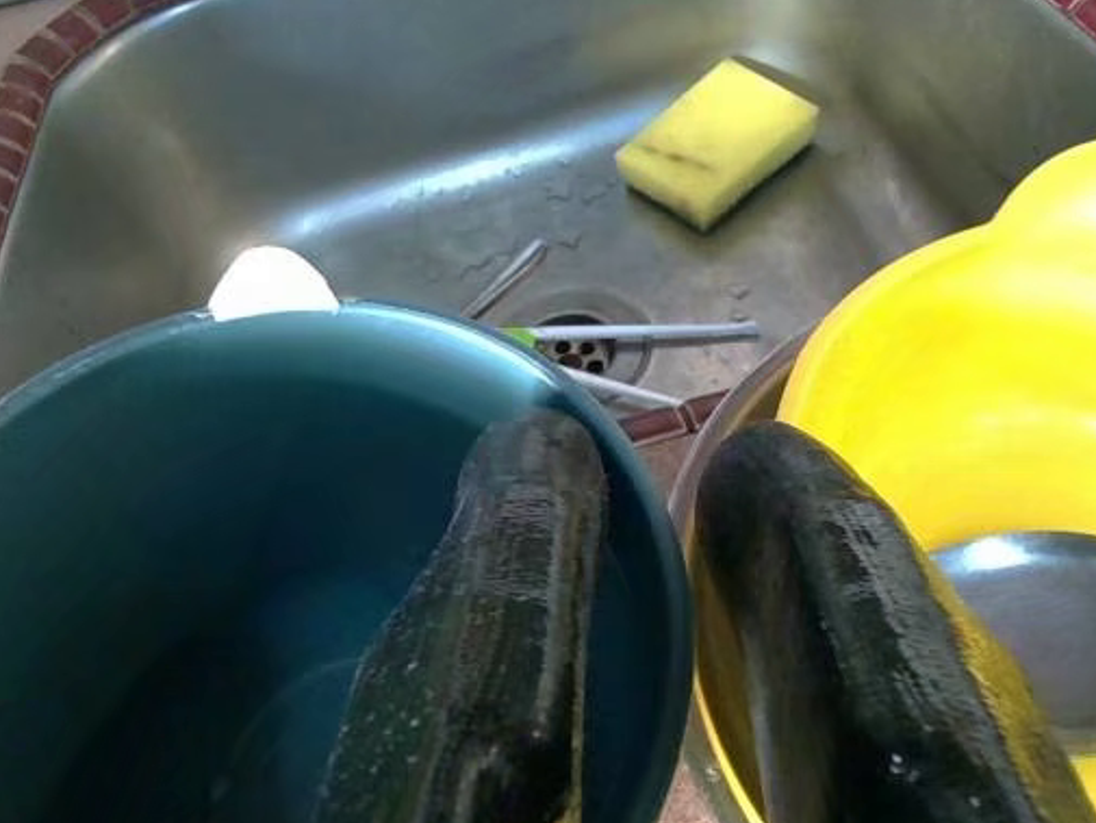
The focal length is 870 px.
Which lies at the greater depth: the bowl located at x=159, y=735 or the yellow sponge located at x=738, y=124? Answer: The yellow sponge.
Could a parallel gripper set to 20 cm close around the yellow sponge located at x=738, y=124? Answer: Yes.
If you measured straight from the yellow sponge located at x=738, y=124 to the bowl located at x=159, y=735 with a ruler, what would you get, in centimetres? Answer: 42.0 cm.
